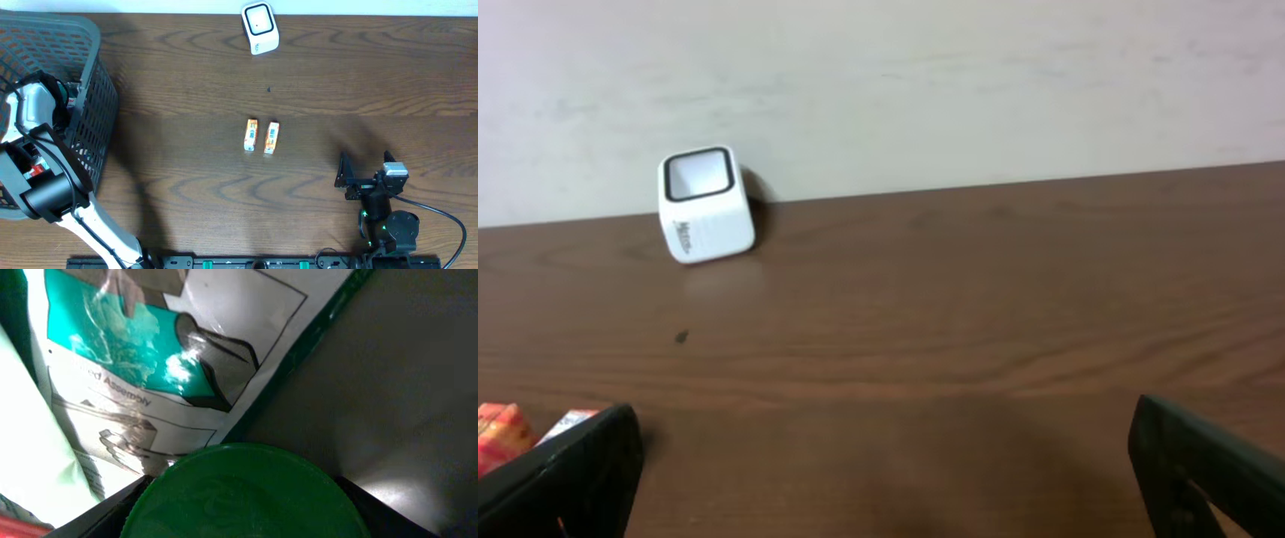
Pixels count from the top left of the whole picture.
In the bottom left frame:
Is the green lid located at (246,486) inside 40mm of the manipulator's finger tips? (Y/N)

Y.

